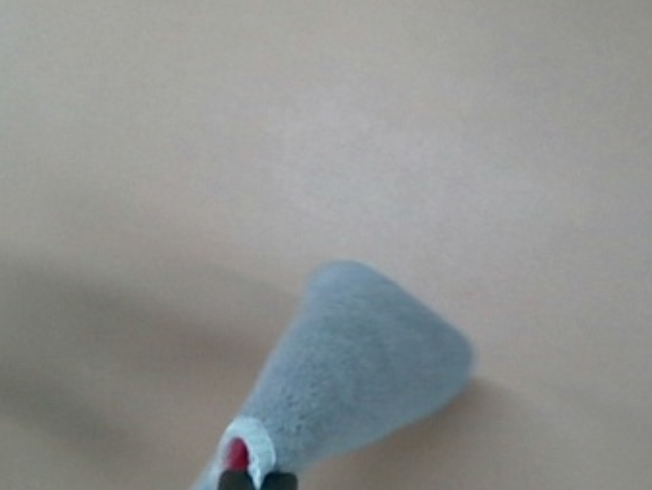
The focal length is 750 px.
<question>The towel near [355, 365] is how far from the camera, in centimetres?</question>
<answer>21.9 cm</answer>
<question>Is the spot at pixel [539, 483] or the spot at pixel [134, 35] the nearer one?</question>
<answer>The spot at pixel [539, 483]</answer>
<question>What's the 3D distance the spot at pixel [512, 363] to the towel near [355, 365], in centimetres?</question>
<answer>34.1 cm</answer>
